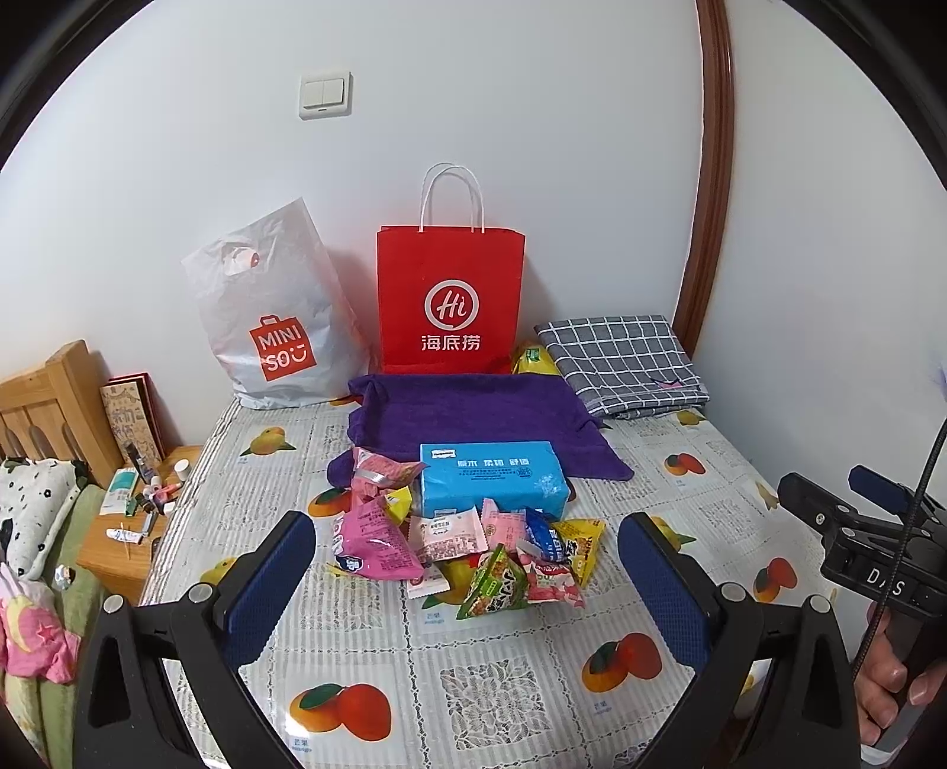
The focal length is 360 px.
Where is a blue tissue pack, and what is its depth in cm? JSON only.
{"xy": [518, 476], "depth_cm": 37.6}
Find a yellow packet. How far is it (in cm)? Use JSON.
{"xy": [580, 535], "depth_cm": 33.5}
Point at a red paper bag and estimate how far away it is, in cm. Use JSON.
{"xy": [448, 284], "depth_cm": 53.3}
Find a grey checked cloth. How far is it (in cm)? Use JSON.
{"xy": [626, 367], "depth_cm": 66.6}
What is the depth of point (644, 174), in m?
0.569
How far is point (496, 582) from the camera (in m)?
0.279
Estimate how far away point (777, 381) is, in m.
0.533
